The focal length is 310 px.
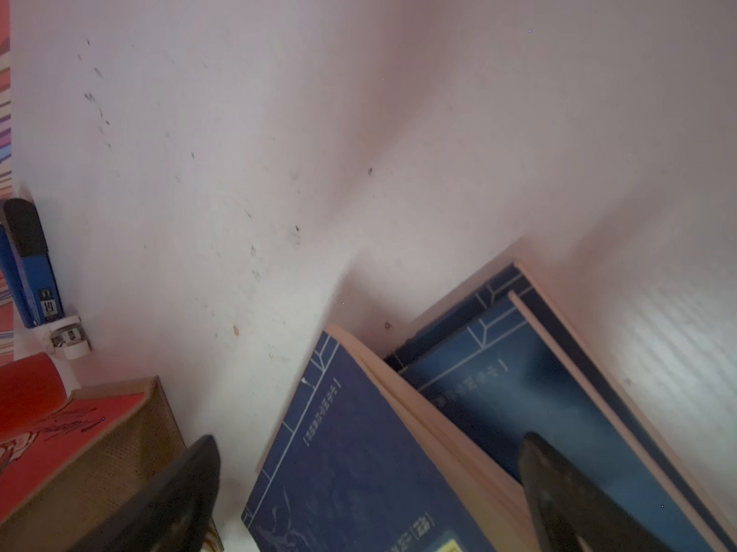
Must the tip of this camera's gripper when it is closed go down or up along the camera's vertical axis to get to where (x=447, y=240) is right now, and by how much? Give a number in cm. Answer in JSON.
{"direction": "up", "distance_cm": 6.5}

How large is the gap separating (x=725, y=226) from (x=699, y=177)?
0.62 inches

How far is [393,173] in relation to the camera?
0.462 feet

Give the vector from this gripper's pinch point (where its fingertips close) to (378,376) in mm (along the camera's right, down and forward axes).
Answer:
(2, -14, 26)

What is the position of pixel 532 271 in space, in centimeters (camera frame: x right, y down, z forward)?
(6.5, -0.2, 12.2)

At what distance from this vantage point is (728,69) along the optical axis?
8.5 centimetres

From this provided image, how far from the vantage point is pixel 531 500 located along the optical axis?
8.9 centimetres

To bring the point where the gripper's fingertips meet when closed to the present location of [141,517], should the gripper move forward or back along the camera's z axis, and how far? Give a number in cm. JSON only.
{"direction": "back", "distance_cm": 2.9}

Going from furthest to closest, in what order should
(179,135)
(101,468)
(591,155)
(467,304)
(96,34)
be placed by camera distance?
(101,468) > (96,34) > (179,135) > (467,304) > (591,155)

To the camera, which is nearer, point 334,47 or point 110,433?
point 334,47

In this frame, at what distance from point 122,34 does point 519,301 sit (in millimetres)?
306

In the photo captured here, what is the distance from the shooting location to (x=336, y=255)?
6.59 inches

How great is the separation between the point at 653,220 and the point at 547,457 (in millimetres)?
79

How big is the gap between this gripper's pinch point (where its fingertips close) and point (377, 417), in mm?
25

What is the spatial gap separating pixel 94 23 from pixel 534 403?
37.0 centimetres

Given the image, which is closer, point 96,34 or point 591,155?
point 591,155

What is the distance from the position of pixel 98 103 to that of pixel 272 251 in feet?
0.703

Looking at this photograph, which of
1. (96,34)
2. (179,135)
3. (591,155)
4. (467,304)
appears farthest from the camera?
(96,34)

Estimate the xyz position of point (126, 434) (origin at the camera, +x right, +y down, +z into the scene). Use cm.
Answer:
(-22.2, 13.6, 28.6)

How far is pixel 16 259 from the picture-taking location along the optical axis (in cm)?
38.8

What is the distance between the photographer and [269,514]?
19.3cm

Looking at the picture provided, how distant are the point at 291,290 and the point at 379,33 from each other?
0.131 meters

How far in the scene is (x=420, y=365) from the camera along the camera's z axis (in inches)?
5.25

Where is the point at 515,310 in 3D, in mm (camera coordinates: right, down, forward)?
(52, 12, 109)

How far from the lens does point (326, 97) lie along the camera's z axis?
150 mm

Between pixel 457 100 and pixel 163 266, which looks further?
pixel 163 266

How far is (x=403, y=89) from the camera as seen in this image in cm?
13.0
